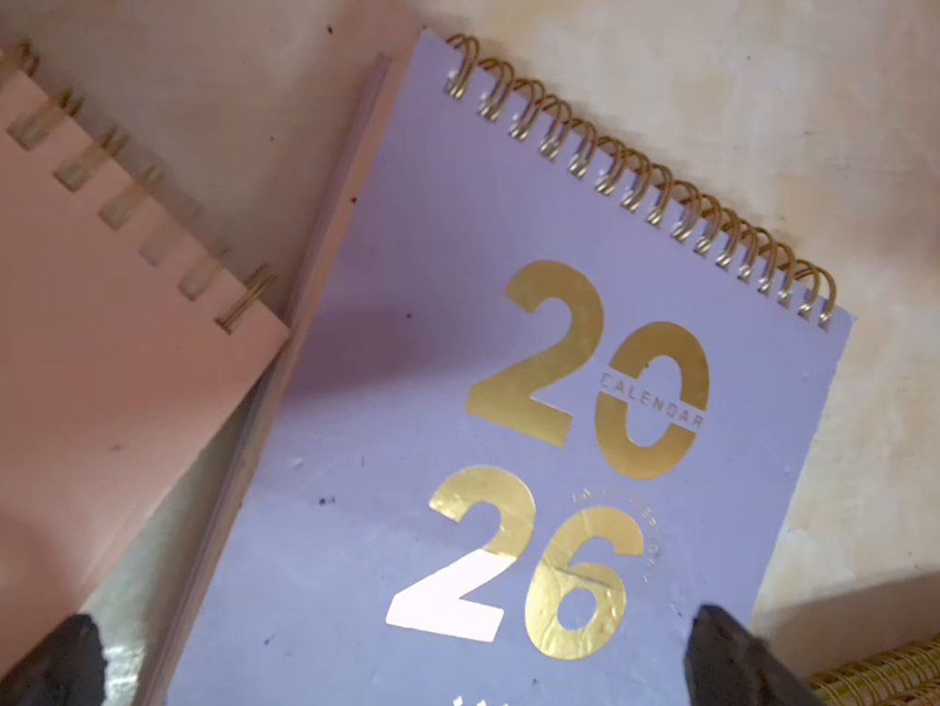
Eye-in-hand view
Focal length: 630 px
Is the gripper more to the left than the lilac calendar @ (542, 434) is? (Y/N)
Y
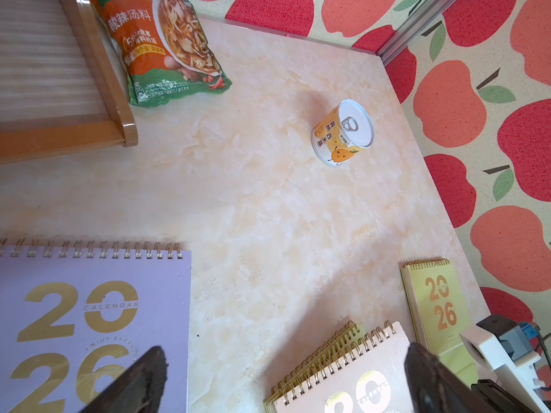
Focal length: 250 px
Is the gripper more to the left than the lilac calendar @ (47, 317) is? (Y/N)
N
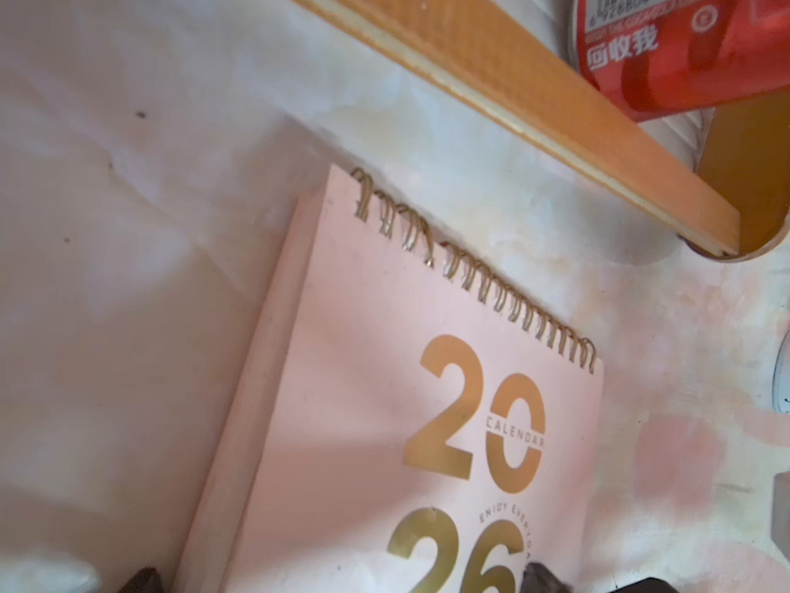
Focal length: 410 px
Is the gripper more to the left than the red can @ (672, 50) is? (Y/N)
Y
